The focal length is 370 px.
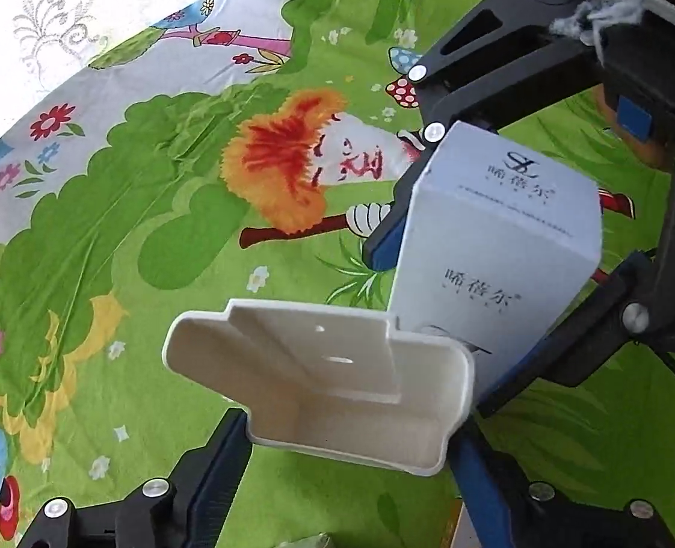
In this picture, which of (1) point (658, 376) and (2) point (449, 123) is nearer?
(2) point (449, 123)

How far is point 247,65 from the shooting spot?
27.0cm

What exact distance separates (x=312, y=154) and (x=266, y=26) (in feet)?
0.576

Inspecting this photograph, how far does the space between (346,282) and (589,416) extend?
0.418 feet

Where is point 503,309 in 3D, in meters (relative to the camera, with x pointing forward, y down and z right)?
(0.080, 0.008, 0.038)

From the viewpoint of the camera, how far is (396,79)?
0.253 m

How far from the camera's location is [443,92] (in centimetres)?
11.1

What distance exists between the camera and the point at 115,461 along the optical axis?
12.7 centimetres

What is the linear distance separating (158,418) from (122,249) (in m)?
0.101

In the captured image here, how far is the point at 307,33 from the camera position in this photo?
0.265 metres

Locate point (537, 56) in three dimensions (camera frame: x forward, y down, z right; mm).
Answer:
(87, -68, 59)

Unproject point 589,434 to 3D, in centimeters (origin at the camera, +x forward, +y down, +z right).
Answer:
(12.2, 6.6, 10.9)

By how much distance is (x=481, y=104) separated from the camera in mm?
98

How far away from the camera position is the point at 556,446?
12.1cm

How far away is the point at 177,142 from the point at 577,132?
0.913 feet

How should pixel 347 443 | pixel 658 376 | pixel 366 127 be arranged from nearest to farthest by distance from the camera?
pixel 347 443
pixel 658 376
pixel 366 127

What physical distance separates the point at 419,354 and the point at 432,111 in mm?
79

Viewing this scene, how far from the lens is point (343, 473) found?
4.83 inches

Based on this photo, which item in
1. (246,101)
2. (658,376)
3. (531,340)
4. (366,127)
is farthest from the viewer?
(246,101)

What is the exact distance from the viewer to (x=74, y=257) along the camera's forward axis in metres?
0.184

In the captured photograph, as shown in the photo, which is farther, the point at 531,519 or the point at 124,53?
the point at 124,53

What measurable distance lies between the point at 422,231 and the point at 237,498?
11.8 cm

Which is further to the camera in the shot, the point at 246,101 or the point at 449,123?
the point at 246,101
